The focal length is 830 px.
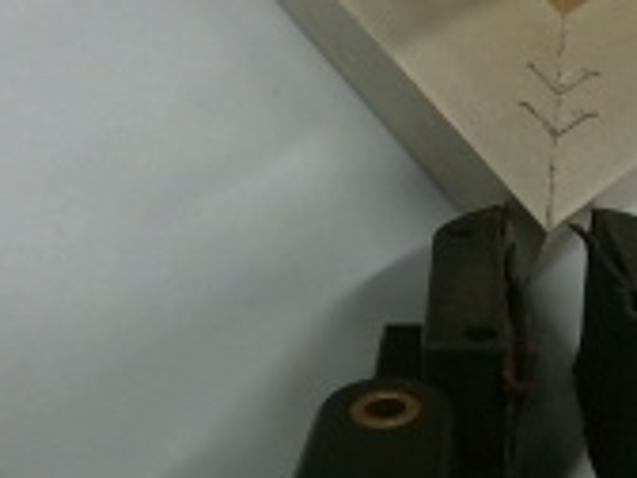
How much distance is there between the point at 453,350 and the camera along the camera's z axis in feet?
0.247

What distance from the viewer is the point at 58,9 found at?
154 mm

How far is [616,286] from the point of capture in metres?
0.082

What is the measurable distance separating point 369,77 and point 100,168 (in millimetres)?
47

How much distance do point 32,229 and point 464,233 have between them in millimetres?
73

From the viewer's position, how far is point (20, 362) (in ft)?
0.424

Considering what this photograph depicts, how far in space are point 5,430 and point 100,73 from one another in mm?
60

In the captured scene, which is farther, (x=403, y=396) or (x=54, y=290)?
(x=54, y=290)

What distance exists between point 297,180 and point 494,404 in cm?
6.4

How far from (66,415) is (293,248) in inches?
1.60

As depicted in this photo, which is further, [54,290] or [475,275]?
[54,290]

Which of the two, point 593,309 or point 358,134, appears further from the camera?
point 358,134

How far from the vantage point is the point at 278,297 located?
131 mm

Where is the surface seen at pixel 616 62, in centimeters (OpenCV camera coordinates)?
(4.6, -2.7, 12.2)

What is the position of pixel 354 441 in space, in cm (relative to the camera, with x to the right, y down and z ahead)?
(0.3, 1.6, 6.7)

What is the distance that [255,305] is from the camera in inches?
5.13

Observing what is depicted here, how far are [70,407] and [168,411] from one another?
14mm

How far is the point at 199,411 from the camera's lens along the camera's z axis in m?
0.124

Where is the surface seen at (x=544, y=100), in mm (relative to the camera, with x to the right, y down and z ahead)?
(32, -20, 115)

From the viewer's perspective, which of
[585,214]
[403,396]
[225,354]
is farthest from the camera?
[225,354]

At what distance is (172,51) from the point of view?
0.489 feet

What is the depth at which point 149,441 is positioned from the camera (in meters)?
0.123

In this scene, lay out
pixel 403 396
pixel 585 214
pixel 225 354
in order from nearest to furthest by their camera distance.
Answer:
pixel 403 396
pixel 585 214
pixel 225 354
